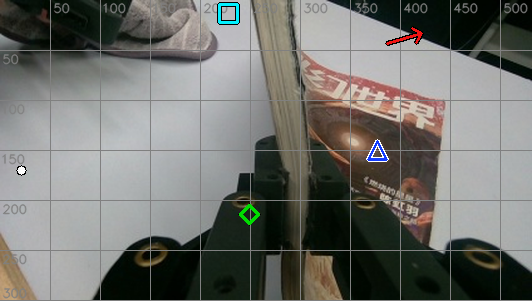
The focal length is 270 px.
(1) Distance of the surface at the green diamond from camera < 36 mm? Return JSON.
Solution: {"answer": false}
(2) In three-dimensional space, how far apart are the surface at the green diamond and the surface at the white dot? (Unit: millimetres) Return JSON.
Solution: {"answer_mm": 186}
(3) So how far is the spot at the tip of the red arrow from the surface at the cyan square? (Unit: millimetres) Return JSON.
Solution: {"answer_mm": 1478}
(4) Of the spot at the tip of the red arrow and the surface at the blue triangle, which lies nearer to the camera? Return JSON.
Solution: {"answer": "surface at the blue triangle"}
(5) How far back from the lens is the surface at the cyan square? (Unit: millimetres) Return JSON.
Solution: {"answer_mm": 380}
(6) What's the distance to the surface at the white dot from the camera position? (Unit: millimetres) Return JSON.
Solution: {"answer_mm": 175}
